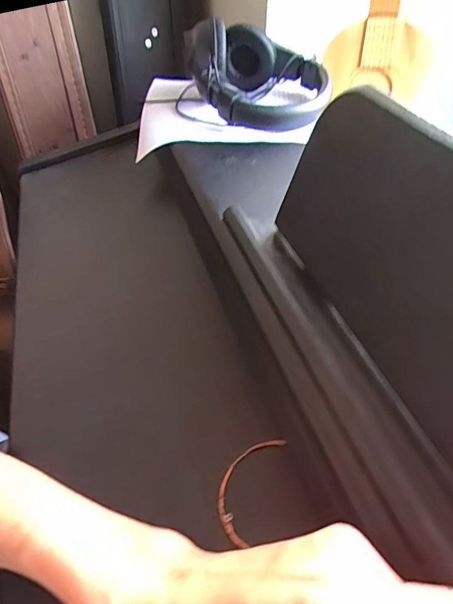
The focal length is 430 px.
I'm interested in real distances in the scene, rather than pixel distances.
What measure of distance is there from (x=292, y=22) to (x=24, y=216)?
0.573 meters

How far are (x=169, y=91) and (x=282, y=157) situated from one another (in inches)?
9.73

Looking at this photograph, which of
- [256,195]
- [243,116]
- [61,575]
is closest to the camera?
[61,575]

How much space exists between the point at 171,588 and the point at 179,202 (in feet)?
1.378

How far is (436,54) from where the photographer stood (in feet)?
1.881

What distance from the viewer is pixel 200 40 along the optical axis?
56.8cm

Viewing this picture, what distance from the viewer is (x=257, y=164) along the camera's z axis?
1.552ft

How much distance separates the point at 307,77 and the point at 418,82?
15.2 centimetres

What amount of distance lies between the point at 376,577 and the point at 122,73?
1.203 m

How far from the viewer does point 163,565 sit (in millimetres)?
182

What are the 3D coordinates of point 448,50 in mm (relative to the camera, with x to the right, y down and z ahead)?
(300, -340, 574)

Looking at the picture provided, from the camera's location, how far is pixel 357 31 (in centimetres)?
59.7

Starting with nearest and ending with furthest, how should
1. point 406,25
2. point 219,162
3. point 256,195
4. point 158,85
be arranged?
1. point 256,195
2. point 219,162
3. point 406,25
4. point 158,85

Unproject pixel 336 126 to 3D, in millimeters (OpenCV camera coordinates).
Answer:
(81, -130, 315)

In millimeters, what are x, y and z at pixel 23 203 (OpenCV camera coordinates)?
(-261, -127, 547)

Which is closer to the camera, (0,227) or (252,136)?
(252,136)

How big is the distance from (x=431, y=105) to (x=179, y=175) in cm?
38.5

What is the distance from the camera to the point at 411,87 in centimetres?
58.7

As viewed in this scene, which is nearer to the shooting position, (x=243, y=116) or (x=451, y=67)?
(x=243, y=116)

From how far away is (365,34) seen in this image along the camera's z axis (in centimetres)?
59.0

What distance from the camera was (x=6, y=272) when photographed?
0.873m

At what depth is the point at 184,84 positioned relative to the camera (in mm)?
622

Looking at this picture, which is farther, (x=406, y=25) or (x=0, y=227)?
(x=0, y=227)
